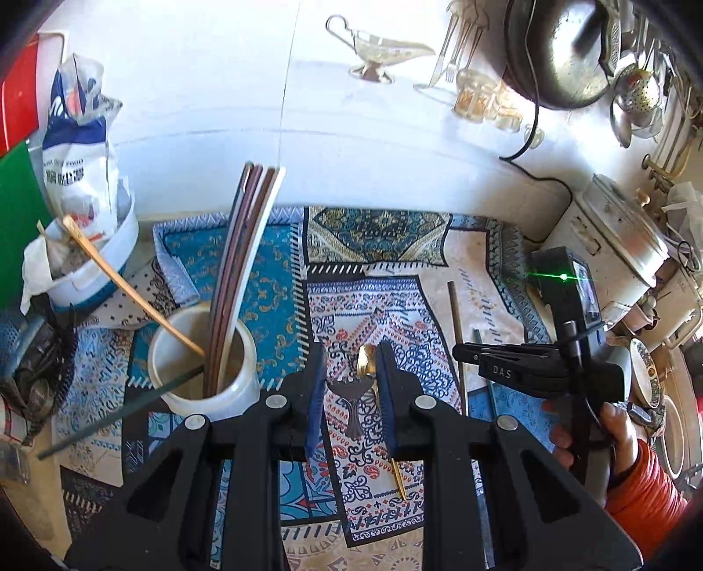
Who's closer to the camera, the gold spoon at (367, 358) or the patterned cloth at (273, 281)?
The gold spoon
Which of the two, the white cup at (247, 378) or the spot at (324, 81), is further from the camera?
The spot at (324, 81)
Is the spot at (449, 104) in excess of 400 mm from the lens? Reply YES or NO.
NO
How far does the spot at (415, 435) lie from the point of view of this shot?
About 70 mm
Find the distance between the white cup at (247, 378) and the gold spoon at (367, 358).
About 149 mm
